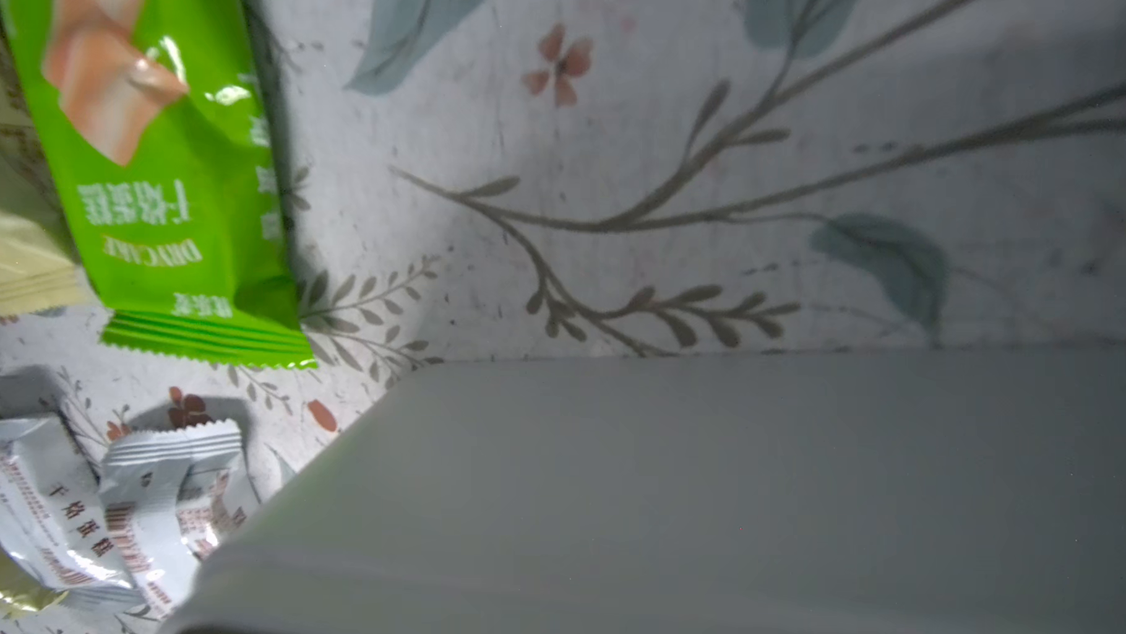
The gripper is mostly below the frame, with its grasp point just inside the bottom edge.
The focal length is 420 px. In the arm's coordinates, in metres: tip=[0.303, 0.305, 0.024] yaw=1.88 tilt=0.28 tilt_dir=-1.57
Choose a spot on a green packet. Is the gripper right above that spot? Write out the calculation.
Green packet: pixel (138, 73)
Spot straight below the gripper: (539, 549)
Offset right in the picture ≈ -0.070 m
Offset up in the picture ≈ 0.100 m
Picture right, in the arm's axes = (cos(yaw), sin(yaw)) = (cos(1.88), sin(1.88)) = (-0.304, 0.953)
Picture up, in the arm's axes = (-sin(yaw), cos(yaw)) = (-0.953, -0.304)
Move = offset right * picture right + offset up * picture up = -0.070 * (-0.304, 0.953) + 0.100 * (-0.953, -0.304) = (-0.074, -0.097) m
New position = tip + move = (0.303, 0.305) + (-0.074, -0.097) = (0.229, 0.208) m
Distance to move = sqrt((-0.074)^2 + (-0.097)^2) = 0.122 m
Lined up (within 0.02 m)? 0.122 >= 0.02, so no
